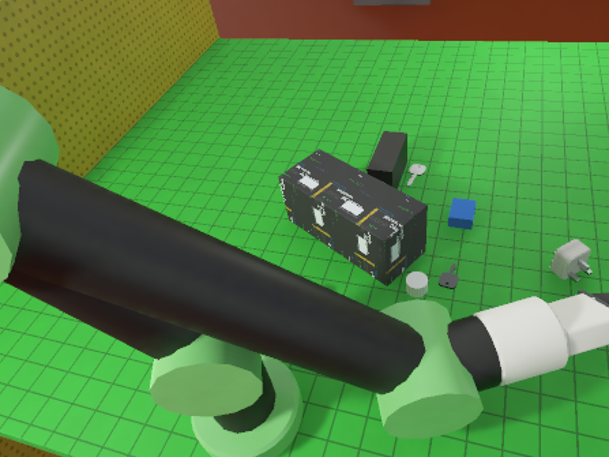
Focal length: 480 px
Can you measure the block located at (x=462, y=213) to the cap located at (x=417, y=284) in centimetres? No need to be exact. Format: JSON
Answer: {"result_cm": 15}
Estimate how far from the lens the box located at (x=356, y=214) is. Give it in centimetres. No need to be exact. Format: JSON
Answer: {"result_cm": 64}
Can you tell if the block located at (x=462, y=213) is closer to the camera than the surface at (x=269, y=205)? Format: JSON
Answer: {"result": true}
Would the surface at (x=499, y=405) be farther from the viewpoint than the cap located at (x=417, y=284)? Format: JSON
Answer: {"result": false}
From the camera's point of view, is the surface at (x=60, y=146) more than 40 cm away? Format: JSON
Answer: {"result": true}
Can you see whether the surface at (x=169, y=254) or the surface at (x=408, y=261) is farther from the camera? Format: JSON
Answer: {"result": "surface at (x=408, y=261)"}
